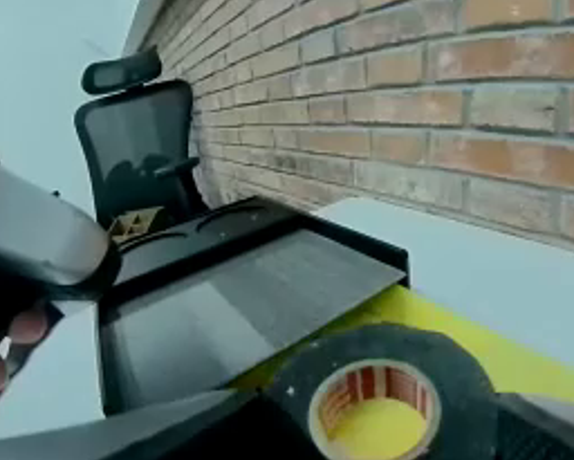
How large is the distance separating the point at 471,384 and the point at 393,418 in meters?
0.105

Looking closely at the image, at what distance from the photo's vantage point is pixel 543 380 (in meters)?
0.137

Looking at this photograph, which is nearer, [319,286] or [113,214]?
[319,286]

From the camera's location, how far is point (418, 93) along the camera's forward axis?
0.401 meters

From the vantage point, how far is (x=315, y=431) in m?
0.098

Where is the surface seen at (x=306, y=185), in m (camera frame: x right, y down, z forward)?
(0.040, -0.098, 0.744)

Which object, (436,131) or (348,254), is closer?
(348,254)

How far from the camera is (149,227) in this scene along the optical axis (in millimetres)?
1142

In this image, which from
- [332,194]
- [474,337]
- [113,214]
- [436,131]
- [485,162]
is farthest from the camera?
[113,214]

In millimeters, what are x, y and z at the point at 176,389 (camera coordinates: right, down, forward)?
(-61, 83, 175)

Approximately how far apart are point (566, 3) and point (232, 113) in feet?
2.953

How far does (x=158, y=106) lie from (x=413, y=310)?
1.308m

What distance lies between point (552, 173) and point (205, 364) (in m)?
0.355

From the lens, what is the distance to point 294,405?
0.104 meters

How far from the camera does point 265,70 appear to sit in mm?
740

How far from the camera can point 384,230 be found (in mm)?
441

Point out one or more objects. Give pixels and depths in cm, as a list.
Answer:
- tape roll (384, 440): 16.5 cm
- box (225, 288): 26.1 cm
- office chair (135, 144): 129.8 cm

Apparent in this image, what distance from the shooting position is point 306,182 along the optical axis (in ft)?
2.428
